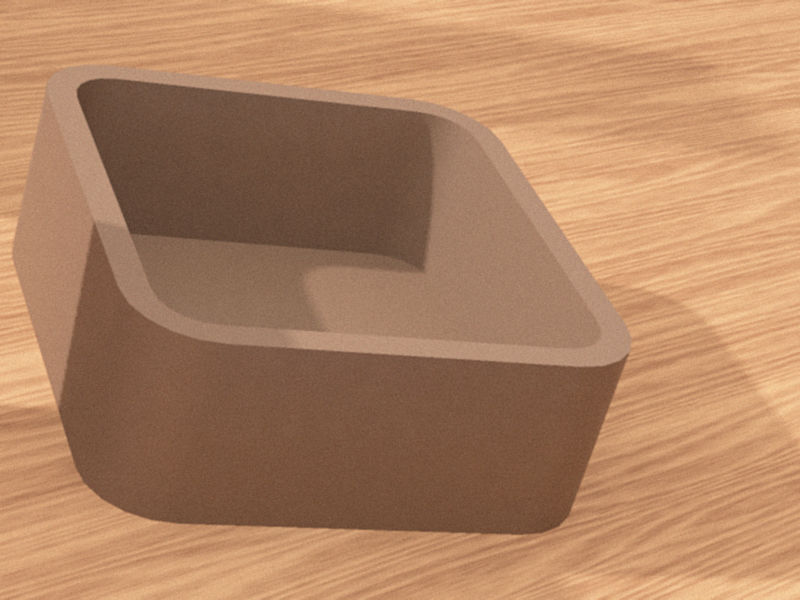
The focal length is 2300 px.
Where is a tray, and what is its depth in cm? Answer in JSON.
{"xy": [307, 256], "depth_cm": 61.1}
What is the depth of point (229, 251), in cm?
60.2
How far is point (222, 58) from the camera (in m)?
0.714
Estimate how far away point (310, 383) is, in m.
0.488
